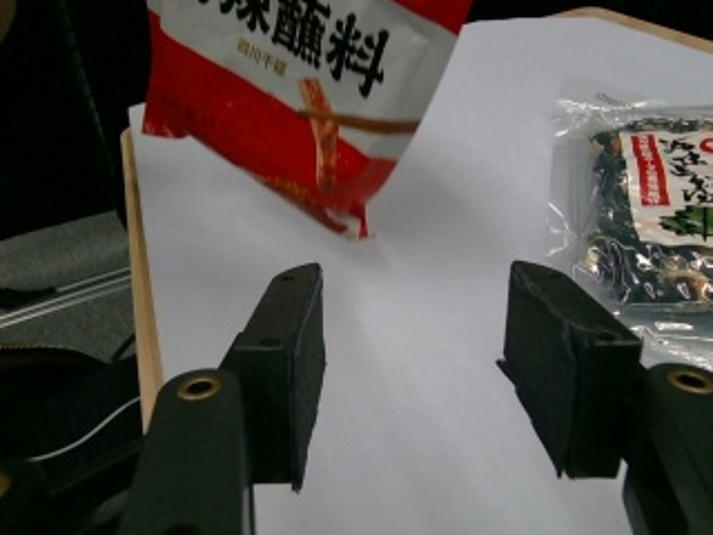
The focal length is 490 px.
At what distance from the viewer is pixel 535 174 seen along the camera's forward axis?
317 mm

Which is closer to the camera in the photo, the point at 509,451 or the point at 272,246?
the point at 509,451

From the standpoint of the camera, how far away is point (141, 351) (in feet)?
0.86

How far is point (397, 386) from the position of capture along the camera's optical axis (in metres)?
0.21

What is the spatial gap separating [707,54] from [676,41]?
0.04 m

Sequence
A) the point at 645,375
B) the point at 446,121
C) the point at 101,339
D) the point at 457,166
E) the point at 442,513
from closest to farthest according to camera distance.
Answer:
the point at 645,375, the point at 442,513, the point at 457,166, the point at 446,121, the point at 101,339

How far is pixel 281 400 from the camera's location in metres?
0.07

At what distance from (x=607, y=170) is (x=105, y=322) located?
121.3cm

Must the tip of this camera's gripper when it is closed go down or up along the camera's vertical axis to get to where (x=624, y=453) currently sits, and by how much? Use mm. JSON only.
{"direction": "down", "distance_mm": 22}

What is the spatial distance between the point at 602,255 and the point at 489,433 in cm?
10.5

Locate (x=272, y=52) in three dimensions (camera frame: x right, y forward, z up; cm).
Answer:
(-3.9, 22.9, 10.1)

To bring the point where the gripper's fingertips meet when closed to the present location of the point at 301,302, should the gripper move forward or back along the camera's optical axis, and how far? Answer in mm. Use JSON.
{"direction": "back", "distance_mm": 27}

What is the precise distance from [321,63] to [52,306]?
51.28 inches

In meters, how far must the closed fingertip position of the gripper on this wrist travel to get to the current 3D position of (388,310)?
0.13

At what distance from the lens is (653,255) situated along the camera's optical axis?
8.60 inches

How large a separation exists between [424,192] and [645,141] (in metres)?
0.14

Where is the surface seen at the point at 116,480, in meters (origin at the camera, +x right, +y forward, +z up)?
(-0.031, 0.064, -0.028)

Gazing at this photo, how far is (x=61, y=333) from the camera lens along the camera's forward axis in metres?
1.19

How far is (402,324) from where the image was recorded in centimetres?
23.7

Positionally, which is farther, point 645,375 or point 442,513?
point 442,513

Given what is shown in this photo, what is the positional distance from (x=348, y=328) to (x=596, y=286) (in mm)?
119

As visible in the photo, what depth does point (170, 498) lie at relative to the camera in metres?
0.05

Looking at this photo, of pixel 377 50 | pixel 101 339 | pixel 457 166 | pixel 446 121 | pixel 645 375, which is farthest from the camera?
pixel 101 339

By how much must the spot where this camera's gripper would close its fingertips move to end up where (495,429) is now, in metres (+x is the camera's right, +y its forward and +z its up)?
(0.042, 0.079, -0.058)

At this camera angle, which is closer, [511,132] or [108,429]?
[108,429]

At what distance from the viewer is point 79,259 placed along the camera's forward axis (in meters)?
1.39

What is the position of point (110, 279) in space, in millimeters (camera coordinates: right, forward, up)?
(-654, 1313, -33)
